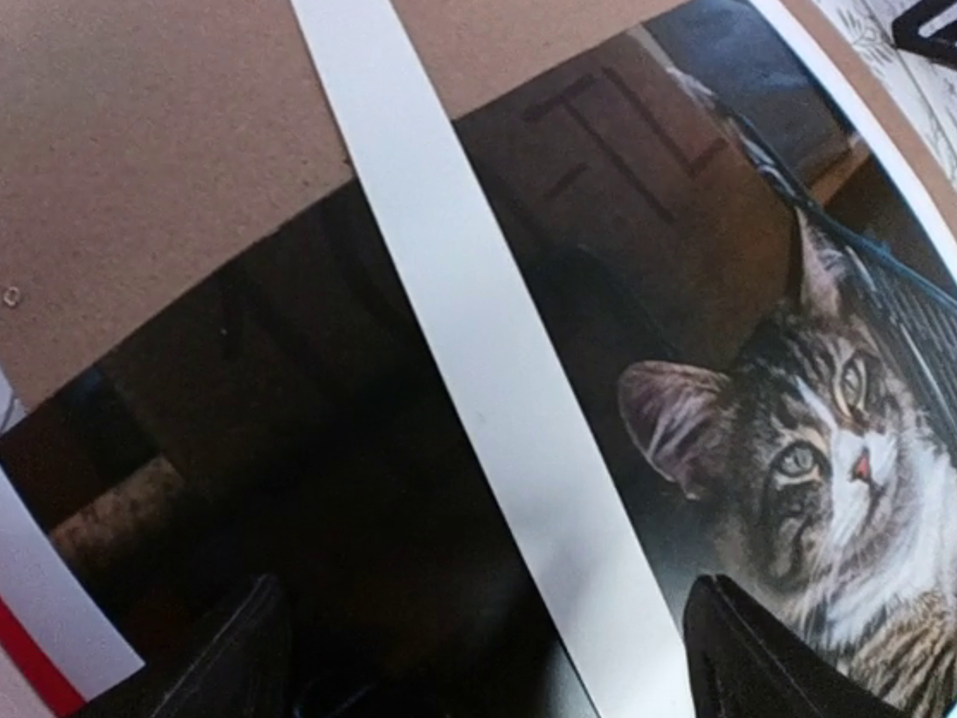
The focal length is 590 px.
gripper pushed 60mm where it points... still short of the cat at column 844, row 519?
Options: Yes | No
No
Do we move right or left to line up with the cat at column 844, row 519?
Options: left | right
right
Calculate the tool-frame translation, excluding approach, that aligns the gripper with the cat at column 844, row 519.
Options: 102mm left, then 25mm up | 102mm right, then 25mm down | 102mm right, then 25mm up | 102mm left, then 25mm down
102mm right, then 25mm down
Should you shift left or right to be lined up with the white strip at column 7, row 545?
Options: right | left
left
